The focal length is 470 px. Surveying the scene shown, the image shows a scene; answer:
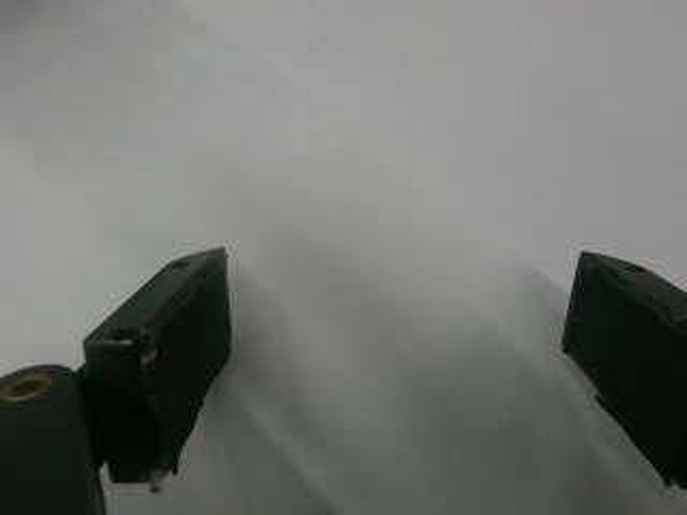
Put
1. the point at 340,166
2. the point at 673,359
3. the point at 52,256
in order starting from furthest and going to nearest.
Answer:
1. the point at 340,166
2. the point at 52,256
3. the point at 673,359

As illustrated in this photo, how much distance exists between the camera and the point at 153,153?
139 millimetres

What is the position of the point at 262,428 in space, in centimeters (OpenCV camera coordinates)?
(-1.8, 3.8, 10.5)

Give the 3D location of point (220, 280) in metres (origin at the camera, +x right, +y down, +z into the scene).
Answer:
(-0.023, 0.004, 0.089)

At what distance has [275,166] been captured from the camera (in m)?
0.143

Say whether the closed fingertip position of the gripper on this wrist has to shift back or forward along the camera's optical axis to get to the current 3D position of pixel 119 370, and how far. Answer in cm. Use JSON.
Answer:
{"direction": "back", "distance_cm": 5.1}

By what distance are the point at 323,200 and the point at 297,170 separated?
0.013 metres

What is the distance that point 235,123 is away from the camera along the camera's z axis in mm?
149

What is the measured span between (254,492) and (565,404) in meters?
0.077

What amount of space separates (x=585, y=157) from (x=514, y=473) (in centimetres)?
11.1

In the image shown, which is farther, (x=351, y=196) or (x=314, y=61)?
(x=314, y=61)

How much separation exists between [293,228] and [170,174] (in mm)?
40

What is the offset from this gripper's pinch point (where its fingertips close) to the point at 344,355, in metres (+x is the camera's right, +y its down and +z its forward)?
(-0.010, 0.018, 0.003)

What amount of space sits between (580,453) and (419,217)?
74 millimetres

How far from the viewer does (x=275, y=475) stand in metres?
0.100

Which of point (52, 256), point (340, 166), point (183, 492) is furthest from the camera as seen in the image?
point (340, 166)

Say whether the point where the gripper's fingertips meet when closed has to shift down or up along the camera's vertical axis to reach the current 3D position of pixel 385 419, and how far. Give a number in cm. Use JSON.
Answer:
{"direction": "down", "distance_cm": 3.1}

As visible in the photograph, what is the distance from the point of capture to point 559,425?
0.369 ft

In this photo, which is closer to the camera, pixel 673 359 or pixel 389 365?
pixel 673 359

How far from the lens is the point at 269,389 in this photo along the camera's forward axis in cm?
10.9

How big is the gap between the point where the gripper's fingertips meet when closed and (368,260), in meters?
0.019

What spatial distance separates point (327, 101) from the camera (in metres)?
0.160

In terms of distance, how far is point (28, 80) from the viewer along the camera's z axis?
0.146 metres

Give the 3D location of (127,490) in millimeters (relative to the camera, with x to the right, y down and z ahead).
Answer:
(-37, 40, 81)

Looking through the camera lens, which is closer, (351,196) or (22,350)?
(22,350)

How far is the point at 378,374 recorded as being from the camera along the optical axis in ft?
0.374

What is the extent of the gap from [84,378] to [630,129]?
7.49 inches
